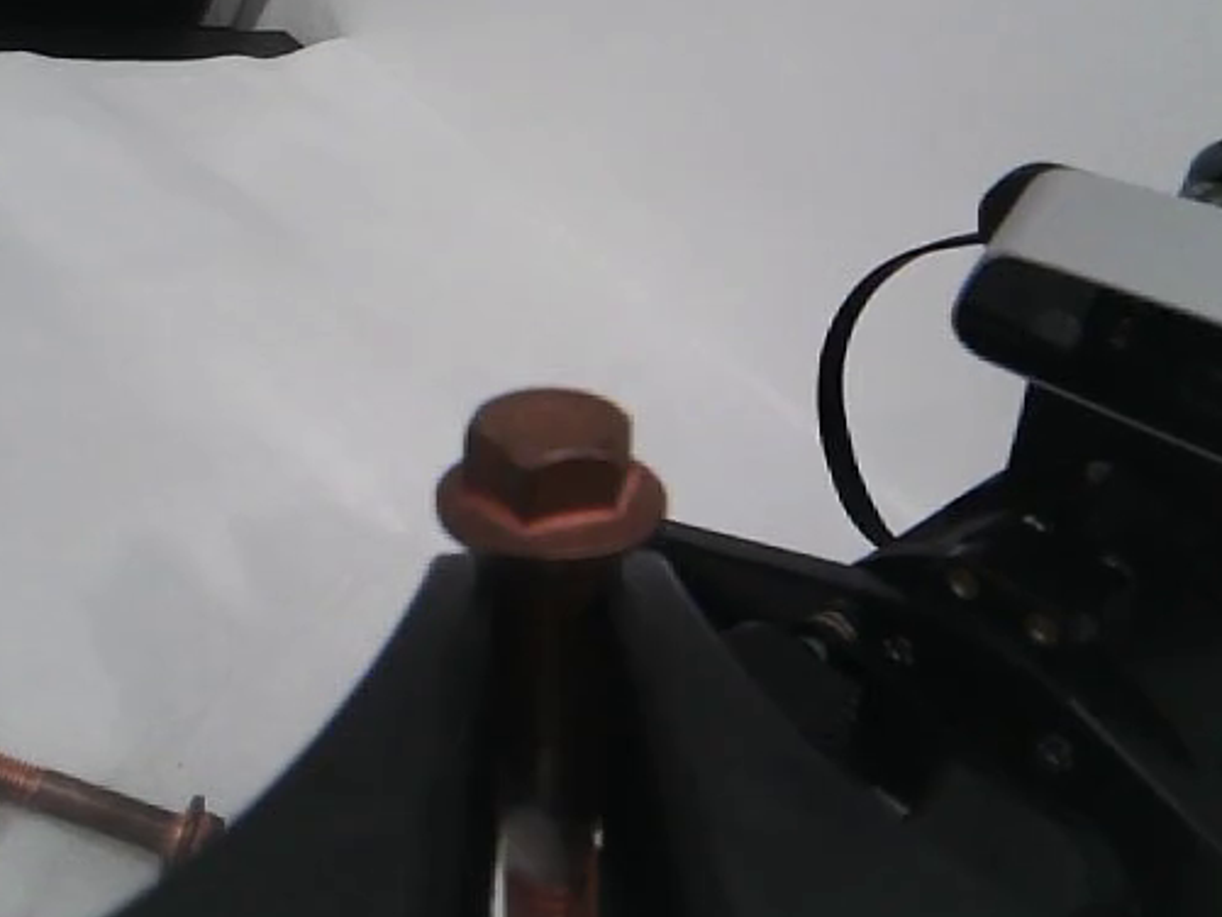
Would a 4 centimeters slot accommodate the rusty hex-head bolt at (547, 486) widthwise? Yep.
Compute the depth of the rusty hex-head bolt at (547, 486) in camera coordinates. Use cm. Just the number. 9.7
